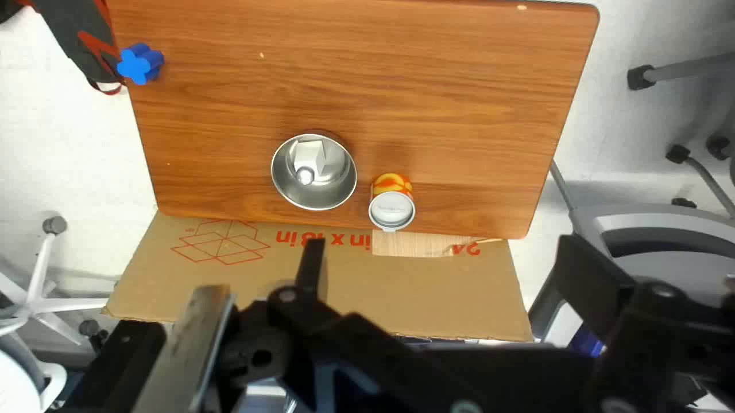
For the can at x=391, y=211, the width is 6.1 cm.
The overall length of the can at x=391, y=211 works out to 8.6 cm.
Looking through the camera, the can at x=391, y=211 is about 60.0 cm away.
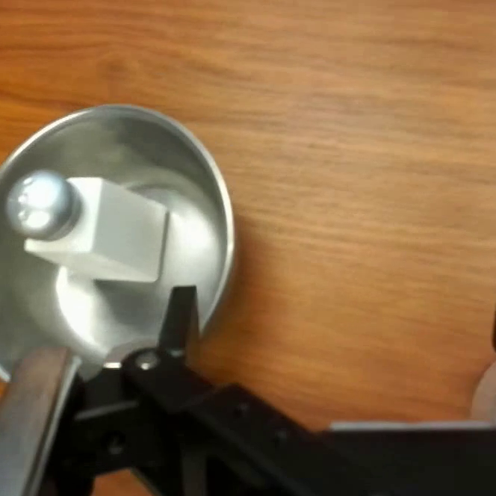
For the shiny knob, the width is 2.6 cm.
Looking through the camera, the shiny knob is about 19.5 cm away.
